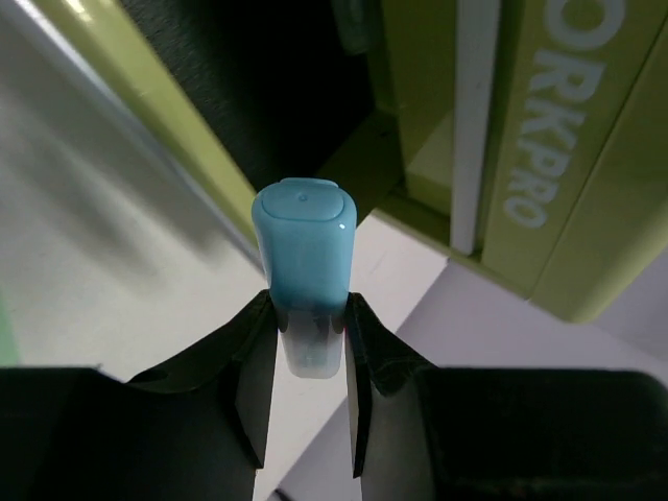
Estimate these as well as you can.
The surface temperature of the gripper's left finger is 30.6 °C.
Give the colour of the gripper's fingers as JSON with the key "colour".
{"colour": "black"}

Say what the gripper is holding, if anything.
a blue object with a translucent end

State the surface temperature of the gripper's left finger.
30.6 °C

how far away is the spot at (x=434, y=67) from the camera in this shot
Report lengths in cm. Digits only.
15.6

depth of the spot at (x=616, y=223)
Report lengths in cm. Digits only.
14.0

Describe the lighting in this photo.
dim and uneven

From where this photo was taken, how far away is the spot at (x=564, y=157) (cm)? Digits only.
13.3

